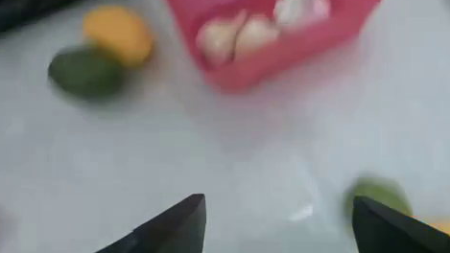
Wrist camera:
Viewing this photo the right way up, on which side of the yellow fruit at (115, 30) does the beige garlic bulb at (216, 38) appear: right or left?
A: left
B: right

B

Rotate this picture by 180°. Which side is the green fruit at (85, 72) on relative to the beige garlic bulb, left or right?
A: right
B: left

A

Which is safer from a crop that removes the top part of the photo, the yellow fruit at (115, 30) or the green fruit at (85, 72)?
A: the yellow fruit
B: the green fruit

B

